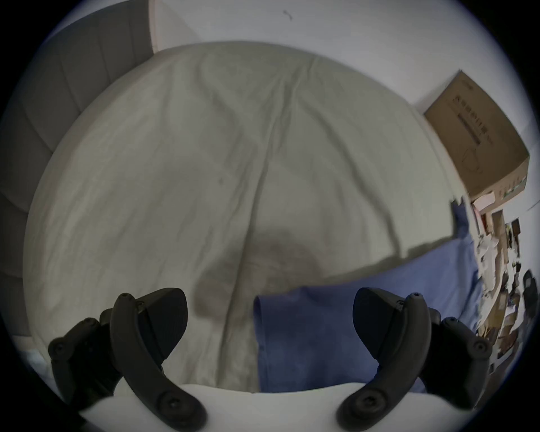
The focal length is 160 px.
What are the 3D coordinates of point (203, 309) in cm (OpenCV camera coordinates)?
(-4.5, 6.3, 9.1)

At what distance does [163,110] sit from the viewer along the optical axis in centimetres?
15.6

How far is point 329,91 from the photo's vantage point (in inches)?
9.37

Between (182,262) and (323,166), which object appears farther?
(323,166)

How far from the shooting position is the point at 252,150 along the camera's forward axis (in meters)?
0.145

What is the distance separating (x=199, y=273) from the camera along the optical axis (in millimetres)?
99

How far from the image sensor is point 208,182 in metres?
0.126

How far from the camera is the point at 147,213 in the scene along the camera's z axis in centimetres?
10.7

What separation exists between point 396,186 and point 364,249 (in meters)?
0.116

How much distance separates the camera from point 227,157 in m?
0.138

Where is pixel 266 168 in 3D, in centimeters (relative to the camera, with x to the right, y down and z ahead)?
(-0.3, -4.4, 13.9)

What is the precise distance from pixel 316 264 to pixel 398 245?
4.08 inches

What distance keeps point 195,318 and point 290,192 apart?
0.122 metres

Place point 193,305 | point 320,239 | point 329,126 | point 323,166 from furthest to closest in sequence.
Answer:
point 329,126 > point 323,166 > point 320,239 > point 193,305

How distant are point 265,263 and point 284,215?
41 mm

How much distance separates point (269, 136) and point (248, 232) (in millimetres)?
105

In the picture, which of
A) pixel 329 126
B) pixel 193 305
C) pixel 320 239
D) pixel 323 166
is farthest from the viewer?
pixel 329 126

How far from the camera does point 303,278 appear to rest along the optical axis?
0.109 m

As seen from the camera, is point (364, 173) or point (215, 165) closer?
point (215, 165)

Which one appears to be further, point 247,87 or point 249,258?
point 247,87

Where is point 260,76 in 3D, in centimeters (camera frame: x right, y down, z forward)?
(-1.7, -25.7, 22.0)

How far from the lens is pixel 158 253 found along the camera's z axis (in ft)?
0.323

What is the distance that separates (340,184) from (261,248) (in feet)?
0.326
